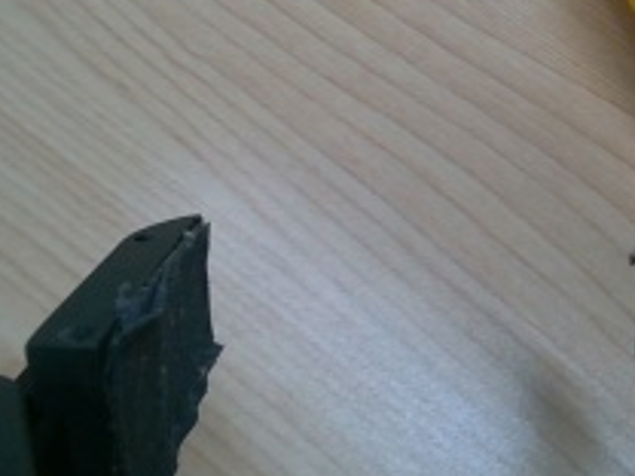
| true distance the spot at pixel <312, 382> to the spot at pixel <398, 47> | 9.0 cm |
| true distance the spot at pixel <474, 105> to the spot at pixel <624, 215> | 4.3 cm |
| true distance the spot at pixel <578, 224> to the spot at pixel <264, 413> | 7.7 cm |
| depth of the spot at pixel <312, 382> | 12.6 cm |
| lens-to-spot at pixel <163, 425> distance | 8.0 cm |
